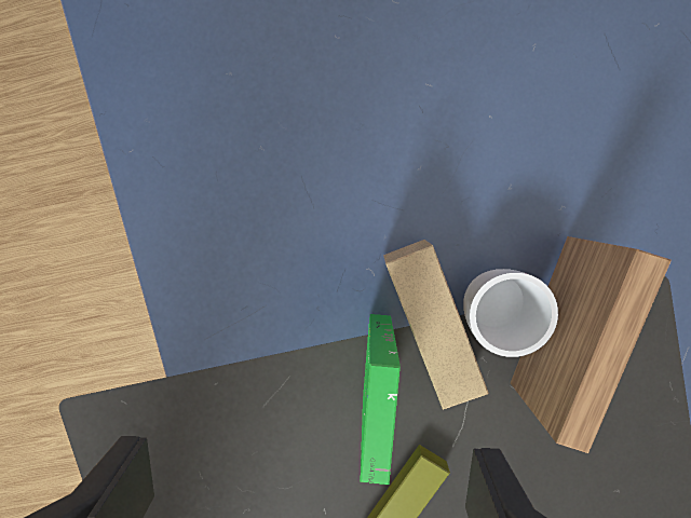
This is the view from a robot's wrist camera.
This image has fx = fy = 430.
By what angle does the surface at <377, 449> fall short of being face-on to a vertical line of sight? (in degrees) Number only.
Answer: 0
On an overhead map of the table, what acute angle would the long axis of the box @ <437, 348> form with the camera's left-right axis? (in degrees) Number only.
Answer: 68
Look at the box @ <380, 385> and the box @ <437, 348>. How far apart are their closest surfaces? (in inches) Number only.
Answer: 0.4
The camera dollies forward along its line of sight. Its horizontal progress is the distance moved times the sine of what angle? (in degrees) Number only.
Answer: 8
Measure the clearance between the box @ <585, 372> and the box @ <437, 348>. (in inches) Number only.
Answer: 1.1
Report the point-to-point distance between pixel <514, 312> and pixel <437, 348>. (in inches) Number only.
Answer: 2.7
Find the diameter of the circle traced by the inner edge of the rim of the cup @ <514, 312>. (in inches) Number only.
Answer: 1.7
